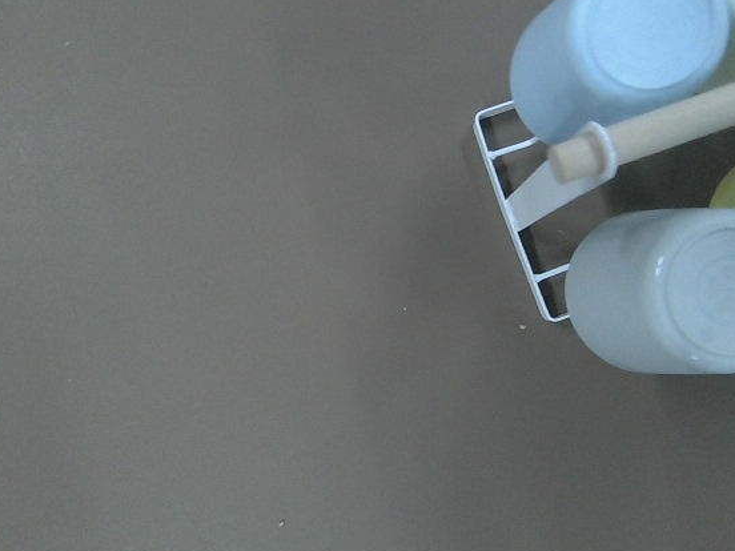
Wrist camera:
pixel (155,257) z distance from camera = 38 cm
pixel (729,224) camera depth = 21 cm
depth reading for pixel (525,272) = 37 cm
Euclidean distance pixel (729,224) to pixel (155,257) = 31 cm
depth reading for pixel (12,358) = 39 cm
pixel (314,205) depth from viewpoint = 38 cm
d(pixel (314,205), pixel (12,358)) = 21 cm
